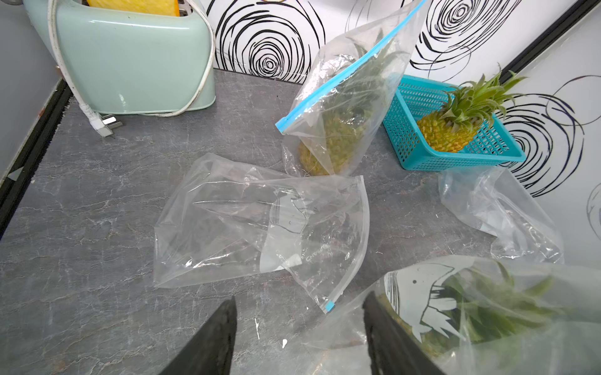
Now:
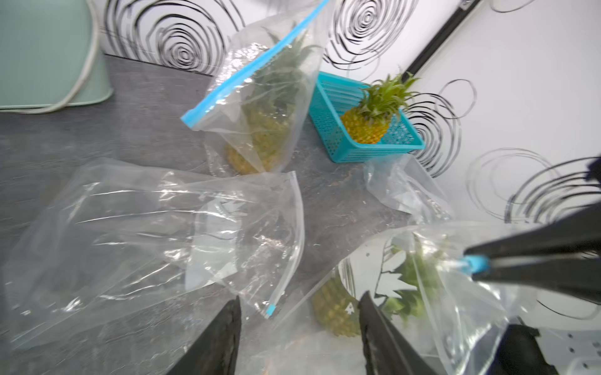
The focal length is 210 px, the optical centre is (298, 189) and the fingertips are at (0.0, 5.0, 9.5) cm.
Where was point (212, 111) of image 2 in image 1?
[299, 118]
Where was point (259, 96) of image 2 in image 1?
[340, 104]
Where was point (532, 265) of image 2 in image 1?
out of view
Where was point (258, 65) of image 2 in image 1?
[344, 76]
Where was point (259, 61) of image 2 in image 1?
[346, 72]
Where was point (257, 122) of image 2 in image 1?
[332, 127]
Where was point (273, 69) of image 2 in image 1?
[357, 78]
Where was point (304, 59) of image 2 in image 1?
[387, 66]
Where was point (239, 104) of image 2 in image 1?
[320, 112]
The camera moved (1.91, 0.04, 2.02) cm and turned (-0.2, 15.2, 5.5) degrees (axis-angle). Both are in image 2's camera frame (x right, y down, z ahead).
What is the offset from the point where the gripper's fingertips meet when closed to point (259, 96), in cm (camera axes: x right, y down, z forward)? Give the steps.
In image 1: (340, 104)
Lens distortion: small
With the camera's turn undone = (340, 104) rotated by (0.2, -15.2, -5.5) degrees = (276, 103)
Parallax in x = 276 − 259 = 17 px
Pixels from centre = 276 − 298 = -22 px
Depth = (focal length × move right − pixels from centre × move ahead) / parallax = (210 × 1.91 − (-22) × 2.02) / 17 = (401.1 − (-44.44)) / 17 = 445.54 / 17 = 26.2 cm
Right of the camera ≈ -4.9 cm
Down from the camera ≈ -10.9 cm
Offset = (right, down, depth) − fingertips = (-4.9, -10.9, 26.2) − (0.0, 5.0, 9.5) = (-4.9, -15.9, 16.7) cm
Between the fingers? no
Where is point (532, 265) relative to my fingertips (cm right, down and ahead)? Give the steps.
In image 1: out of view, so can't triangulate
Depth ≈ 10.7 cm
Right of the camera ≈ 12.0 cm
Down from the camera ≈ 3.6 cm
Offset = (right, down, depth) − fingertips = (12.0, 3.6, 10.7) − (0.0, 5.0, 9.5) = (12.0, -1.4, 1.2) cm
Between the fingers? no
